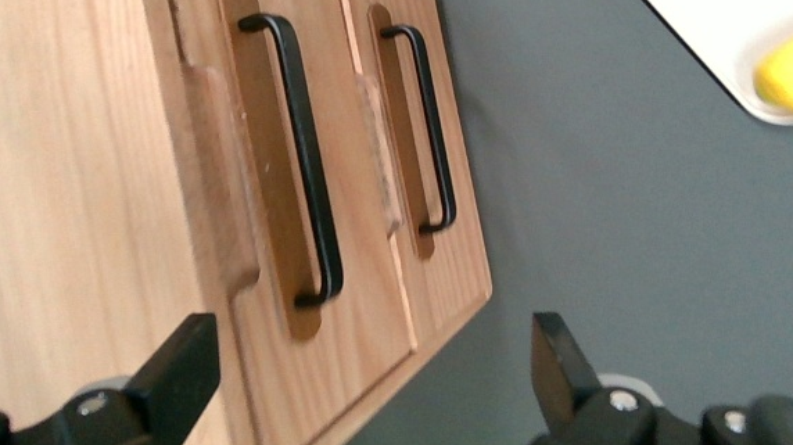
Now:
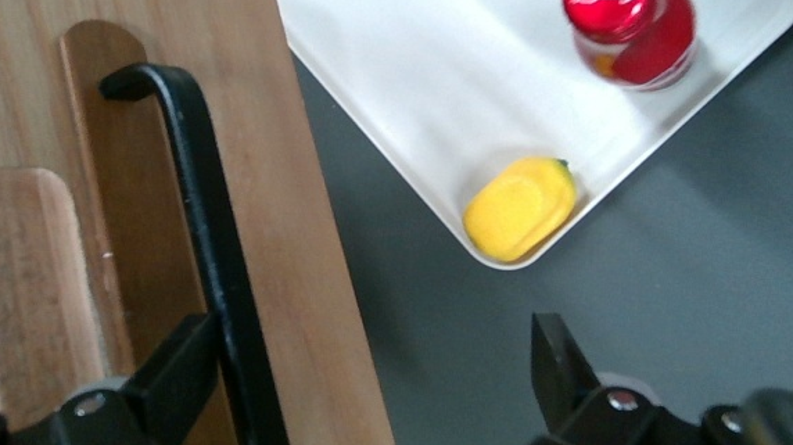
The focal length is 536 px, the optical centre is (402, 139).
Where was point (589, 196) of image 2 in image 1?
out of view
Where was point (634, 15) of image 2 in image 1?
out of view
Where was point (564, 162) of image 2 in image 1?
out of view
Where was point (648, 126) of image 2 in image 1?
out of view
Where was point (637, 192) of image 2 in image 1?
out of view
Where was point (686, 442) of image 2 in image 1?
on the gripper
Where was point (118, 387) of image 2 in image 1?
on the gripper
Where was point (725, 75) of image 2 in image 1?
out of view
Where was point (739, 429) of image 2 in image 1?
on the gripper
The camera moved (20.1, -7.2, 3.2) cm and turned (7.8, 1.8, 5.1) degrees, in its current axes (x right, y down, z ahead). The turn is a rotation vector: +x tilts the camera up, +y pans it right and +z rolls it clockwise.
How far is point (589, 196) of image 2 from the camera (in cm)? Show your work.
Same point in image 1: out of view, so can't triangulate
Depth by eye ≈ 35.3 cm
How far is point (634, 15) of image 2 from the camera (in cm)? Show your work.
Same point in image 1: out of view, so can't triangulate
Depth by eye ≈ 21.0 cm
